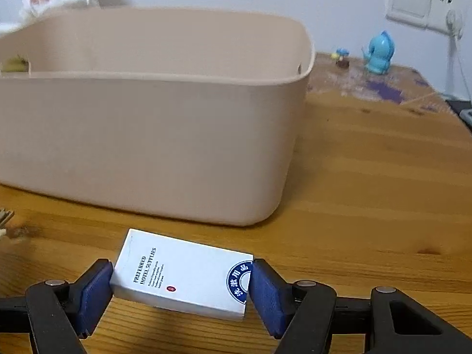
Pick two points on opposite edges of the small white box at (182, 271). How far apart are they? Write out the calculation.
True span: about 2.9 cm
Opposite edges: (174, 310), (189, 242)
Span in pixels = sqrt((189 - 174)^2 + (310 - 242)^2) = 70 px
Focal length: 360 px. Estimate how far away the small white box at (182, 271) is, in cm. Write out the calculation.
Distance = focal length * true span / span in pixels = 360 * 2.9 / 70 = 14.9 cm
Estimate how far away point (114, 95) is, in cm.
20.0
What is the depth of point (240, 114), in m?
0.194
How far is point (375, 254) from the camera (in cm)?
23.7
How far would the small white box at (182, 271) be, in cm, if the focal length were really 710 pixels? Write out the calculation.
Distance = focal length * true span / span in pixels = 710 * 2.9 / 70 = 29.4 cm
